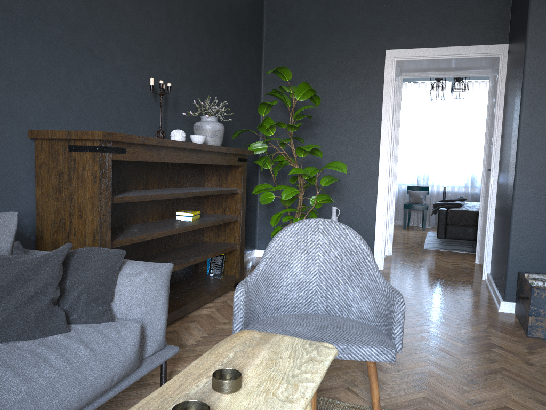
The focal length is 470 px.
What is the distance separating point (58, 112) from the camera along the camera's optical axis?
8.43 feet

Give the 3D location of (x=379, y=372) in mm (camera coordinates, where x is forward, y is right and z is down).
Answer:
(2432, 547, 824)

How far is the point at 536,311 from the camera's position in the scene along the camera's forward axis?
3030 mm

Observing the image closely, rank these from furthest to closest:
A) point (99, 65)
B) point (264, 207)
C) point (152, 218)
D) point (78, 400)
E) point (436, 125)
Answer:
1. point (436, 125)
2. point (264, 207)
3. point (152, 218)
4. point (99, 65)
5. point (78, 400)

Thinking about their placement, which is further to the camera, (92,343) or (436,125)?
(436,125)

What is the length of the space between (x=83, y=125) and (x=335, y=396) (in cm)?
202

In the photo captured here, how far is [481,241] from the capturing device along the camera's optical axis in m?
5.53

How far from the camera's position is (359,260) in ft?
6.49

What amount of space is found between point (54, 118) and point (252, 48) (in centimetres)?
294

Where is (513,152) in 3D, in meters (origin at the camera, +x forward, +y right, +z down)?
(3.70, 1.88, -0.47)

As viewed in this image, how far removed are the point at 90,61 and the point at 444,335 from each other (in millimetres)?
2757

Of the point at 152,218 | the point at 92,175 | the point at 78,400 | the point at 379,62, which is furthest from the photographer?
the point at 379,62

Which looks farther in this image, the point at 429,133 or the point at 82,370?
the point at 429,133

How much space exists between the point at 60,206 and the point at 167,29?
5.78ft

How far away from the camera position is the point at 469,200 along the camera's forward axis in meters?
8.92

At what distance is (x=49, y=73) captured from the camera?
249 centimetres

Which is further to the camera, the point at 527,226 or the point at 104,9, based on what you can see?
the point at 527,226

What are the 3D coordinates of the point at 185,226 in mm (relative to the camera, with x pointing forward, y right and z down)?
(3182, -590, 94)

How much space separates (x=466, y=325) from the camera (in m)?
3.26

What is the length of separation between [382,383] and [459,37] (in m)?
3.68

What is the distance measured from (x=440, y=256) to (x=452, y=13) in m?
2.87

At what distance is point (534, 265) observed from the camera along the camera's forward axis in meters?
3.54

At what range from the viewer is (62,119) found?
2600mm
